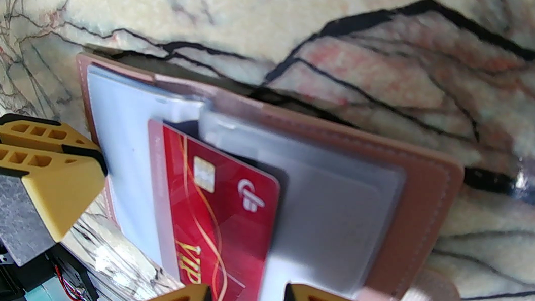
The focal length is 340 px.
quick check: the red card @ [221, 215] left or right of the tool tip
My answer: left.
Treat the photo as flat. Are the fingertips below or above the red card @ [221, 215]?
In the photo, the fingertips are below the red card @ [221, 215].
